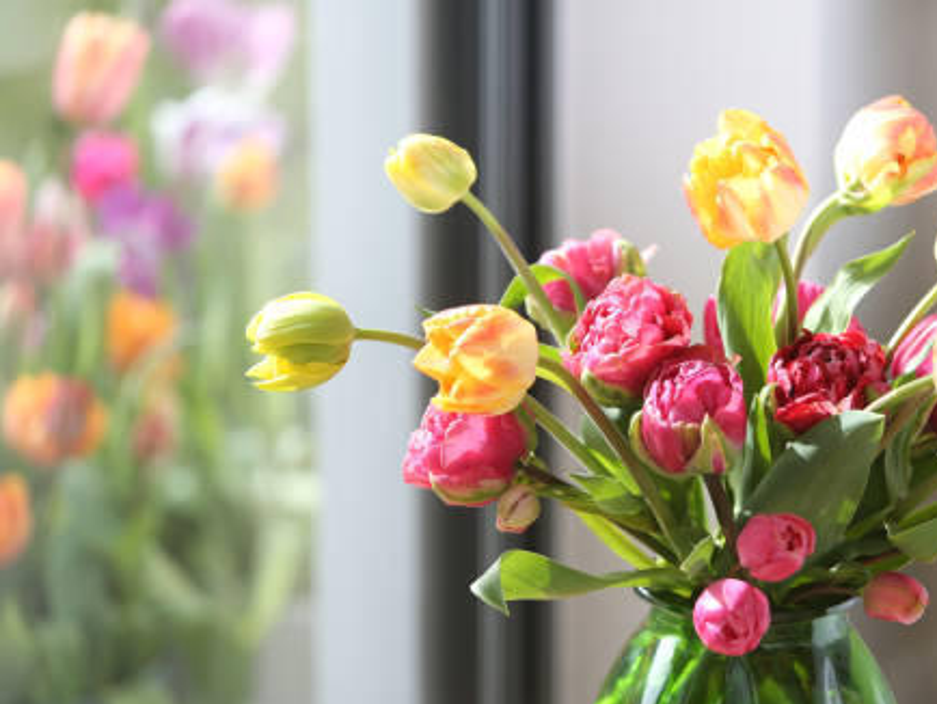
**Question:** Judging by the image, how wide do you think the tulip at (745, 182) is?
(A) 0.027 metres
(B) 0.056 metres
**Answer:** B

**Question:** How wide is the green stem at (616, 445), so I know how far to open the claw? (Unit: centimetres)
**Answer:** 0.8 centimetres.

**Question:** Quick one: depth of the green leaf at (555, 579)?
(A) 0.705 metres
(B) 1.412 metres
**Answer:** B

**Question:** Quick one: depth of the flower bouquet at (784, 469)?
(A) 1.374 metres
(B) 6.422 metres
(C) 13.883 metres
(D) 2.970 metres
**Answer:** A

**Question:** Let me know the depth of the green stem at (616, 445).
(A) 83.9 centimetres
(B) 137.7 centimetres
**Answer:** B

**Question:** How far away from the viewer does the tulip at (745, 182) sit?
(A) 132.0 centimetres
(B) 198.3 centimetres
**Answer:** A

